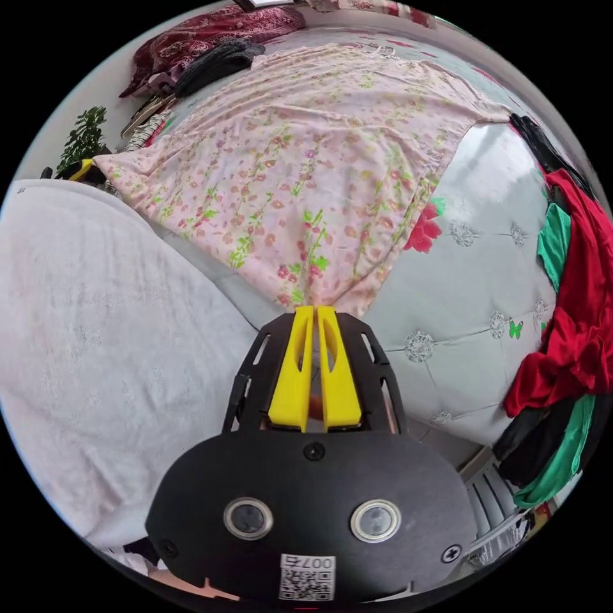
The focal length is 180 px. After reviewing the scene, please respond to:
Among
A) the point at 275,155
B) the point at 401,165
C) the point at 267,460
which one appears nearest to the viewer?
the point at 267,460

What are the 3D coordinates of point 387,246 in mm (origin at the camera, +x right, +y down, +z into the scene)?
(75, -63, 152)

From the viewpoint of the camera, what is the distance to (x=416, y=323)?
15.2cm

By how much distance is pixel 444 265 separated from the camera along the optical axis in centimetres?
14.4

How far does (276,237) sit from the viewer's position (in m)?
0.177

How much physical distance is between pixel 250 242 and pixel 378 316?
154 millimetres

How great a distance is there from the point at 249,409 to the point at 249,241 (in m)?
0.175

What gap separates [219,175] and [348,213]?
0.201 metres

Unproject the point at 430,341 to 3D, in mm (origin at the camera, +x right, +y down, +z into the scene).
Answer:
(118, 28, 149)

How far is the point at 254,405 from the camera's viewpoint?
0.063m

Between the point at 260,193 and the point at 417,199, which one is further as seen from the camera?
the point at 260,193

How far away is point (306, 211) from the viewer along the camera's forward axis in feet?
0.549

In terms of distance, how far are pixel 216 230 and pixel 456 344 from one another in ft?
0.990

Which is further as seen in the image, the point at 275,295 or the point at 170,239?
the point at 170,239

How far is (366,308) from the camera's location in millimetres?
157

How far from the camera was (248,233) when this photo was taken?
0.609 feet

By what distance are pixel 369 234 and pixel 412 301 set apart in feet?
0.248

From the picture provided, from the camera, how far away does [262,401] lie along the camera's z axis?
0.064 meters

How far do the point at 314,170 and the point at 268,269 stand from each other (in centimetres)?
12.6

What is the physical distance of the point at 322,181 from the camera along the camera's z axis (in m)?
0.165

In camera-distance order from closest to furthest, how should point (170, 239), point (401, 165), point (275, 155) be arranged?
point (401, 165) → point (275, 155) → point (170, 239)

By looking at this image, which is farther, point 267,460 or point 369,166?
point 369,166

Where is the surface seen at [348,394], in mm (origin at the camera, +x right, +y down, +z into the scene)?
(16, 32, 66)
